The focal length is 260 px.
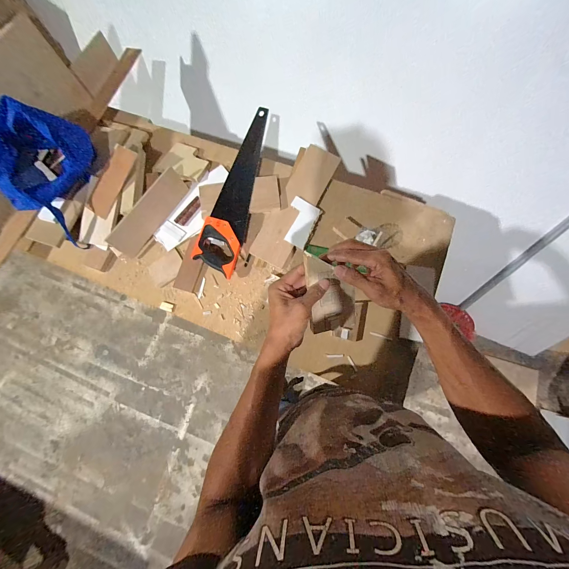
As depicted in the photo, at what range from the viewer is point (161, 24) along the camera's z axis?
36.41 inches

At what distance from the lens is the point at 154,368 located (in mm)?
1462

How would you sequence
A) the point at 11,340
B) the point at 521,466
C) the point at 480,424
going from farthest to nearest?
1. the point at 11,340
2. the point at 480,424
3. the point at 521,466

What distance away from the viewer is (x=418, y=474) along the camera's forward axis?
0.24 m

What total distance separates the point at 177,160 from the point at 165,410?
51.37 inches

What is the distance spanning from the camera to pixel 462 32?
94.5 centimetres

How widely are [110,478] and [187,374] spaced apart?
2.163 feet

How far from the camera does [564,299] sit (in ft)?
3.87

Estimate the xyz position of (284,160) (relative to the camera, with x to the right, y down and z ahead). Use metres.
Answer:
(0.001, -0.555, 1.150)

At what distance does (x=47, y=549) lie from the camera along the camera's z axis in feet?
4.30

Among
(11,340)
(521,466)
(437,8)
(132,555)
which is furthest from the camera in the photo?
(11,340)

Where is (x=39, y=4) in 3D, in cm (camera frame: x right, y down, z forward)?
(-111.1, -126.7, 116.1)

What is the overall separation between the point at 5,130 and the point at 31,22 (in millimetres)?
326

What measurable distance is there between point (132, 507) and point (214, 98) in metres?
2.03

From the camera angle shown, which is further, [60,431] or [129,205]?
[60,431]

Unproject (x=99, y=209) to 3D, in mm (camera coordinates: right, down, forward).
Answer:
(-492, -200, 682)

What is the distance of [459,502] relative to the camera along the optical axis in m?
0.20

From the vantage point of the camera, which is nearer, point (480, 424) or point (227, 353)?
point (480, 424)

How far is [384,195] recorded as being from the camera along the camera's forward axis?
2.445 feet

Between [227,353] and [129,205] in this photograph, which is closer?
[129,205]

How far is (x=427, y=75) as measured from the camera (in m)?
1.12

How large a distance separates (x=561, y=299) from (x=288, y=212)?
138.2cm

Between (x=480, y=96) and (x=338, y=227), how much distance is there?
38.13 inches
